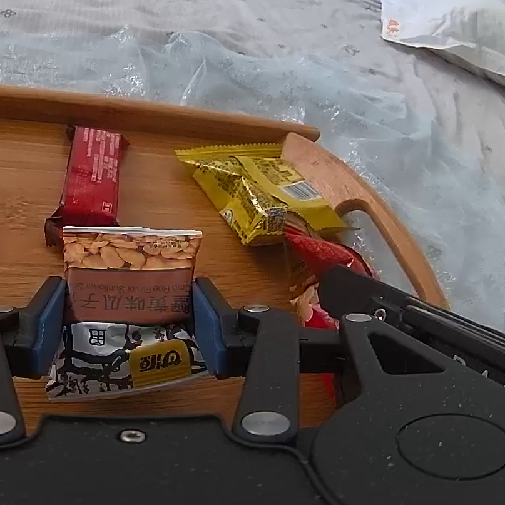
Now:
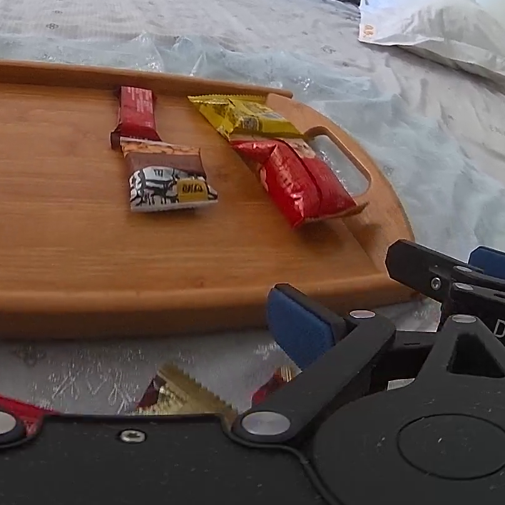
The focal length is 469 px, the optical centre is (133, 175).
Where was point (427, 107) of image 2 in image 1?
[463, 133]
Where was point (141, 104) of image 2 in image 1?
[99, 165]
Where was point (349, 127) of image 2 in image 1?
[387, 180]
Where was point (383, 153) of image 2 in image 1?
[426, 222]
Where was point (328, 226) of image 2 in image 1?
hidden
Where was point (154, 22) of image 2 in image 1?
[144, 8]
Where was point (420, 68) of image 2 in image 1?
[449, 75]
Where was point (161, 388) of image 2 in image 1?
out of view
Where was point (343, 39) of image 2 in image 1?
[366, 35]
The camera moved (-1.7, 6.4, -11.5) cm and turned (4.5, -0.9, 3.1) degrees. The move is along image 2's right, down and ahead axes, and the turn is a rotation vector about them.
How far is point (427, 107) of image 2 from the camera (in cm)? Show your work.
Match in image 1: (463, 133)
Lens distortion: too large to triangulate
Depth by eye ≈ 58.0 cm
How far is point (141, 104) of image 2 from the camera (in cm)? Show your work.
Match in image 1: (99, 165)
Lens distortion: small
With the camera's turn undone = (99, 165) rotated by (-4.5, 0.9, -3.1) degrees = (107, 203)
Shift in y = 203 − 104 = 99 px
Pixels from centre = 203 − 175 = 28 px
Depth = (focal length × move down − pixels from centre × move ahead) ÷ shift = (469 × 6.4 − 28 × (-11.5)) ÷ 99 = (3001.6 − (-322)) ÷ 99 = 3323.6 ÷ 99 = 33.6 cm
